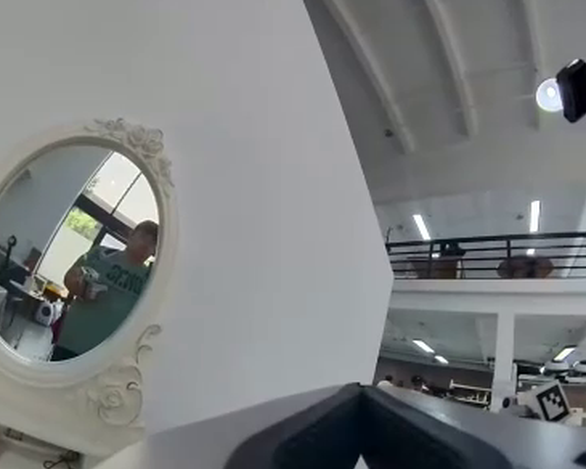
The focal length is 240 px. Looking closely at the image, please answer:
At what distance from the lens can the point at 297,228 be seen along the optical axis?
108.1cm

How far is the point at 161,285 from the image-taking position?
0.671 metres

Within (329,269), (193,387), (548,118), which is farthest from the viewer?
(548,118)

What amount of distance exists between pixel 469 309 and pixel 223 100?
3363mm

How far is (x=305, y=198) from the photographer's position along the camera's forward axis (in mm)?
1141

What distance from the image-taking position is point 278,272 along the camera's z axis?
3.214 ft

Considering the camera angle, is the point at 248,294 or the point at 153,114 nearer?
the point at 153,114

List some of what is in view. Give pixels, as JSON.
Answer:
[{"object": "oval mirror", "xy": [68, 257]}]

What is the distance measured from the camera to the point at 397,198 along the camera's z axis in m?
5.200

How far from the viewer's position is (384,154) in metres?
5.320

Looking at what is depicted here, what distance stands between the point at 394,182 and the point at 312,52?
15.043ft

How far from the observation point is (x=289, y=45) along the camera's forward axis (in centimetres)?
115.1

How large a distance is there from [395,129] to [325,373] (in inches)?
199.90

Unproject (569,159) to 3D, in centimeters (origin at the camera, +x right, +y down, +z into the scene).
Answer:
(497.2, -168.0, 268.3)

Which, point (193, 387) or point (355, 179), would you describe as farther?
point (355, 179)

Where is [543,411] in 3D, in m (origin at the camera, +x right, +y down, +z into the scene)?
(0.326, 0.238, 0.160)

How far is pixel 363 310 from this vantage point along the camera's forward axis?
1411mm

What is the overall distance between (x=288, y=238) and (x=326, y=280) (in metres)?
0.319
